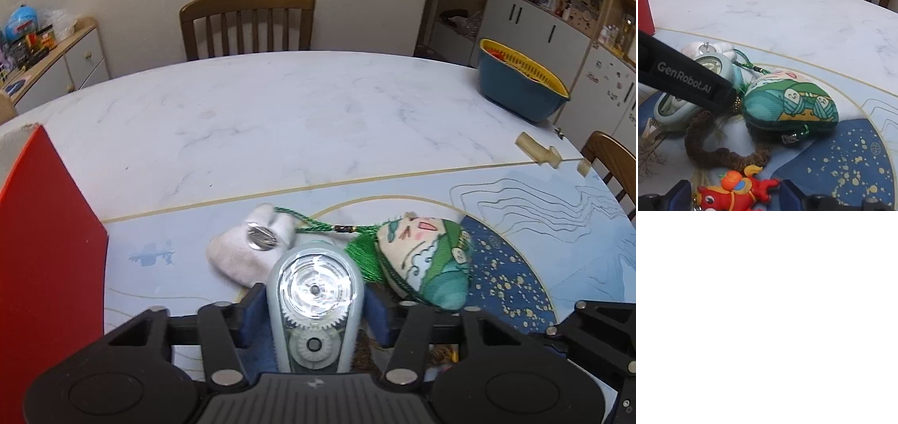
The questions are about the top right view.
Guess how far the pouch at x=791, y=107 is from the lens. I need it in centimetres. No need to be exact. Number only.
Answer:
17
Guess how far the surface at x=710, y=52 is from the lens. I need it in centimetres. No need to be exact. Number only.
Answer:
21
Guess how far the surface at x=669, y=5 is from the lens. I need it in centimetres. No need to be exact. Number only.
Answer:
39
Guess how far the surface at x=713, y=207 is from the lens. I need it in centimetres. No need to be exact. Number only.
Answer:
14
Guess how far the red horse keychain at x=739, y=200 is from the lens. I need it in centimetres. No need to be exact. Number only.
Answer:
15
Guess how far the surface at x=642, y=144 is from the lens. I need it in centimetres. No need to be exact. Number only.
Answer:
18
